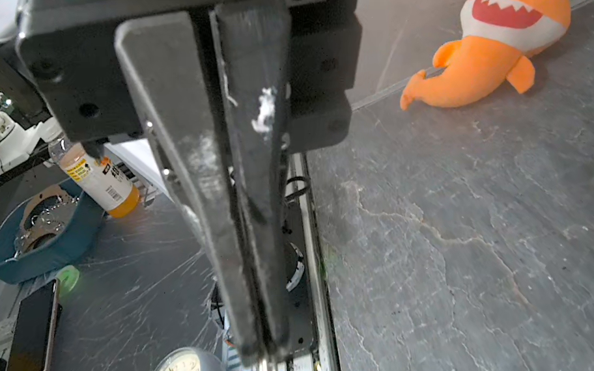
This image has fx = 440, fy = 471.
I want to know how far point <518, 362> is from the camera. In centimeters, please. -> roughly 39cm
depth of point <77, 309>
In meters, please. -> roughly 0.68m
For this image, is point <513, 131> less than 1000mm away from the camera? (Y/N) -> Y
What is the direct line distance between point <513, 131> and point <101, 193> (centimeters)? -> roughly 64cm
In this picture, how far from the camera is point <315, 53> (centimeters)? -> roughly 14cm
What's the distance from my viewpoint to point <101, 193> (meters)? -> roughly 0.75m
